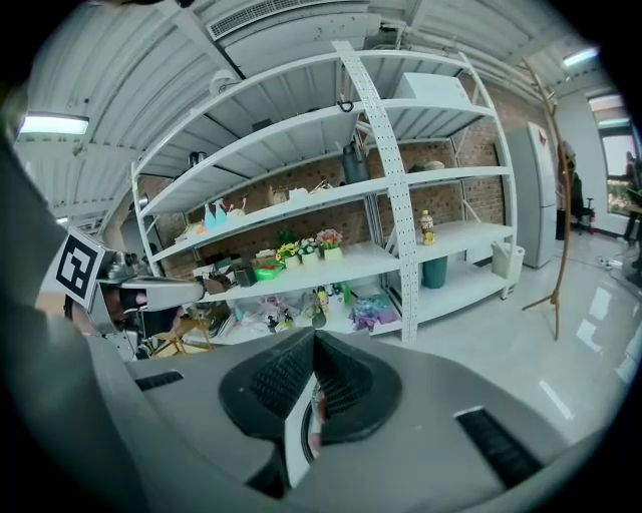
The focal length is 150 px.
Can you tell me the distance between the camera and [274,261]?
46.77 inches

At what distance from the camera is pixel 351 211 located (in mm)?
1329

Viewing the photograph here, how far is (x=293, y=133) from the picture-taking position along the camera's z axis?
2.346 feet

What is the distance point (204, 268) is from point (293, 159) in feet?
4.240

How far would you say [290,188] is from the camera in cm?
131.8

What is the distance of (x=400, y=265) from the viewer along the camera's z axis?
2.461 ft

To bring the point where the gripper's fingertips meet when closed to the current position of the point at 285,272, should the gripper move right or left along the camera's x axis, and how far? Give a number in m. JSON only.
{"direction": "left", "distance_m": 0.216}

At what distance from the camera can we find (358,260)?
923mm

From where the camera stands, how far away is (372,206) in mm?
1213

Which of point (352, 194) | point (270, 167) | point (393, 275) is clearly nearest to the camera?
point (352, 194)

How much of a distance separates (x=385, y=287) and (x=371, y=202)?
0.790 m

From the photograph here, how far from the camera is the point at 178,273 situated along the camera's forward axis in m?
1.753

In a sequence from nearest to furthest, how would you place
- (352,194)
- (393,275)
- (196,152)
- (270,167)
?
(352,194)
(196,152)
(270,167)
(393,275)

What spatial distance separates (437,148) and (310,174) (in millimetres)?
1290

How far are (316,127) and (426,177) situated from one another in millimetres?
647

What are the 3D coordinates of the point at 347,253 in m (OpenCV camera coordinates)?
(0.225, -0.019, 1.105)

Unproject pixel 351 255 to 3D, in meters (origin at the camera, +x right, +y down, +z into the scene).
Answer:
(0.237, -0.004, 1.025)

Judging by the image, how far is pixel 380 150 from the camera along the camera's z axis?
609 millimetres

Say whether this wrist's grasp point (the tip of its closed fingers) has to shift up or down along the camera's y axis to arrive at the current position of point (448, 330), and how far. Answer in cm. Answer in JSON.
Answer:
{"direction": "down", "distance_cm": 46.4}

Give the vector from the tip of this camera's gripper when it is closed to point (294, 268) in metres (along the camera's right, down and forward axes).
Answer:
(-0.158, 0.030, 0.986)

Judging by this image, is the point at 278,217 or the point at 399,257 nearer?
the point at 399,257

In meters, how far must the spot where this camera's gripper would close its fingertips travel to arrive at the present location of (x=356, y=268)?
0.738

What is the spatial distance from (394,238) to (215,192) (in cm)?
160.8

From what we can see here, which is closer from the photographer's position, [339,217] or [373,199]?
[373,199]

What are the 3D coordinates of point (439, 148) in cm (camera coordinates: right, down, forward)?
(119.8, -105.5, 105.0)

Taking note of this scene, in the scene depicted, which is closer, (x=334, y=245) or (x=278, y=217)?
(x=334, y=245)

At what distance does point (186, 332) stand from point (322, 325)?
101.1cm
